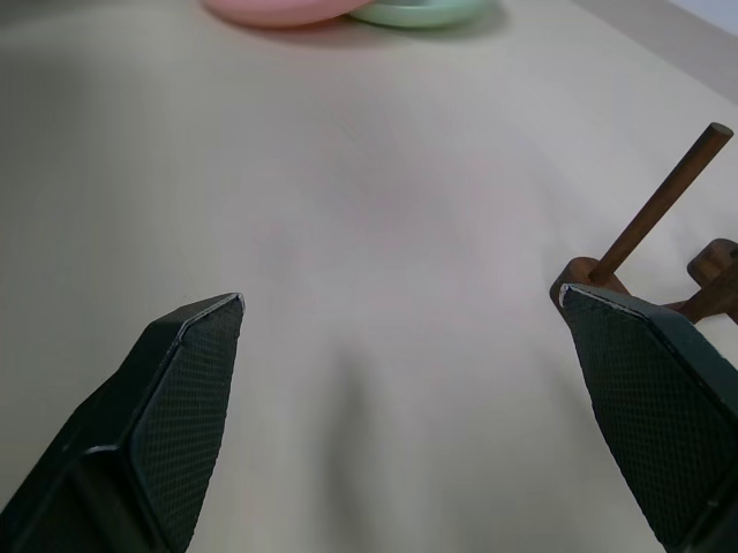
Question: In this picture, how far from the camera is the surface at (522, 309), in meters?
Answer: About 0.215 meters.

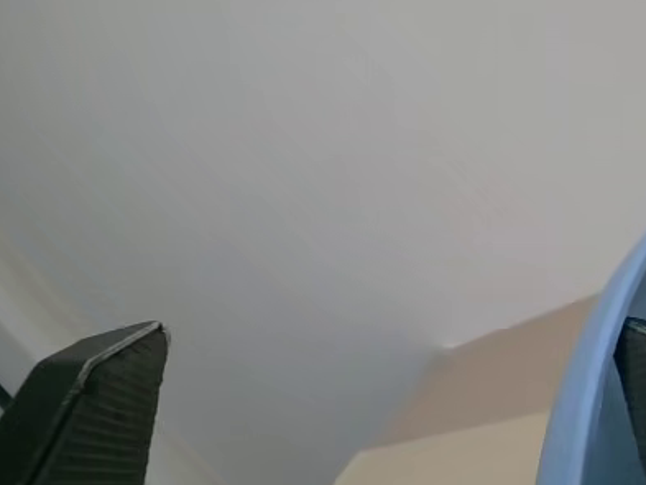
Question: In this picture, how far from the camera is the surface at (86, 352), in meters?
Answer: About 0.079 meters.

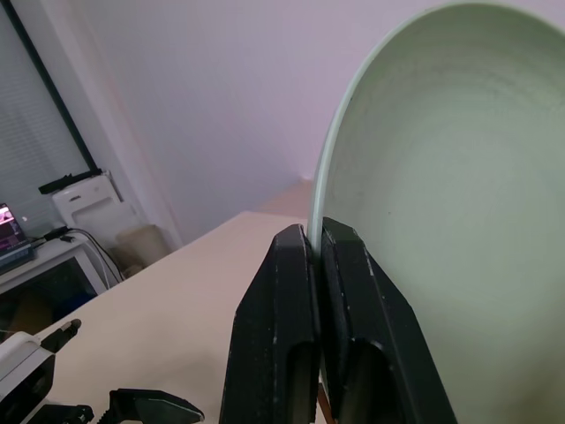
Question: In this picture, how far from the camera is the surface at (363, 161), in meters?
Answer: About 0.115 meters.

